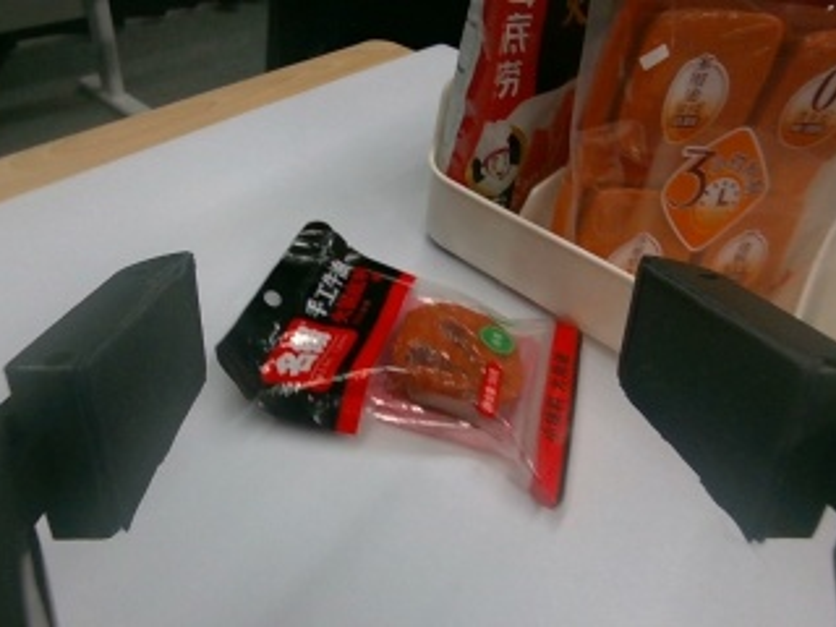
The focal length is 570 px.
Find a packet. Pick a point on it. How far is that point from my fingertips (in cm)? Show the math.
Where the fingertips would meet: pixel (403, 289), depth: about 10.8 cm
Packet: pixel (356, 343), depth: about 25.4 cm
Ahead = object depth - fingertip depth = 25.4 - 10.8 = 14.6 cm
Right of the fingertips: about -1.5 cm
Down from the fingertips: about 1.8 cm
Distance = sqrt(ahead^2 + right^2 + down^2) = sqrt(14.6^2 + (-1.5)^2 + 1.8^2) = 14.8 cm
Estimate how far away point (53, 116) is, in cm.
163.5
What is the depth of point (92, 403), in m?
0.069
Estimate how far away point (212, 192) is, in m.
0.349
